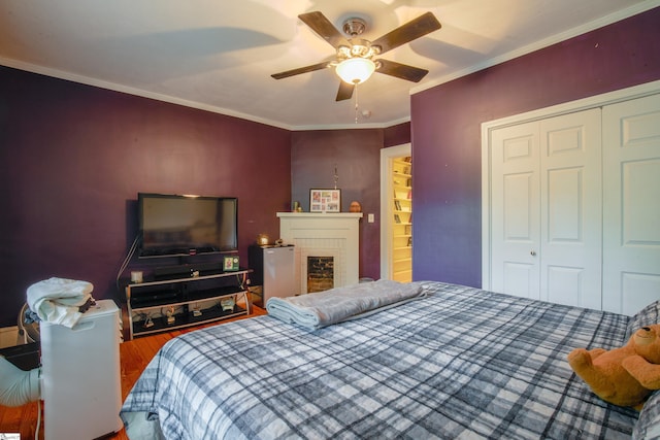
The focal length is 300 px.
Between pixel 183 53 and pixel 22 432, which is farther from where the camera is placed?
pixel 183 53

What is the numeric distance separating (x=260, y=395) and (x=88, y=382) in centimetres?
133

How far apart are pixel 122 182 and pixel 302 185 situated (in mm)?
2256

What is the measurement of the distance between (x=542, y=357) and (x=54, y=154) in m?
3.90

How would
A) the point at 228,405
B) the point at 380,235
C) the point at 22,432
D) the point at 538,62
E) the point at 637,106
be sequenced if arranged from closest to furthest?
1. the point at 228,405
2. the point at 22,432
3. the point at 637,106
4. the point at 538,62
5. the point at 380,235

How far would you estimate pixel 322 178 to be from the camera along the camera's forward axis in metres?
4.51

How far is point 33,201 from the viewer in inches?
106

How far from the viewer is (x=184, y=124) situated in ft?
11.6

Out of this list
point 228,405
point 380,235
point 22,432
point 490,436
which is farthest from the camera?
point 380,235

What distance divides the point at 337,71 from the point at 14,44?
8.39 ft

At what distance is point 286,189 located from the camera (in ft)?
14.7

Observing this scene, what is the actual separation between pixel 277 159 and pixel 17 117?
8.70 ft

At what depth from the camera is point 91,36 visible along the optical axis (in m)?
2.23

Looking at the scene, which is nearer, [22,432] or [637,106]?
[22,432]

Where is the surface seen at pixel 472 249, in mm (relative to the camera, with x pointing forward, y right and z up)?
(2777, 1327, -278)

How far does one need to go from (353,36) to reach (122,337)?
334 centimetres

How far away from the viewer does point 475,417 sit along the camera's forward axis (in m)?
0.70

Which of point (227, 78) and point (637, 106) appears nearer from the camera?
point (637, 106)

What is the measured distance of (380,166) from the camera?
4348 mm

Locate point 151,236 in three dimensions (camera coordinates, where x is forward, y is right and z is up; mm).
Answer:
(3080, -1843, -170)

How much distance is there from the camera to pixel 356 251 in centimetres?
430

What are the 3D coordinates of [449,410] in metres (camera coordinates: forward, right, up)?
(0.72, 0.29, -0.46)

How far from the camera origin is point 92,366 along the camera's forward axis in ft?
5.00
